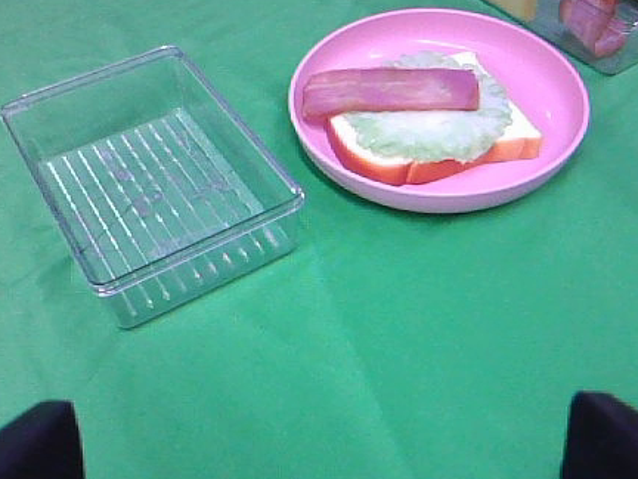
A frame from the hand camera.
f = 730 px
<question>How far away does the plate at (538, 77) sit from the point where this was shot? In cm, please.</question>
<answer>55.2 cm</answer>
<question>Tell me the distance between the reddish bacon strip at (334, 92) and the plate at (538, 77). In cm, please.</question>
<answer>15.6 cm</answer>
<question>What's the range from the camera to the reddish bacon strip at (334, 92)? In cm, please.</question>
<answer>52.9 cm</answer>
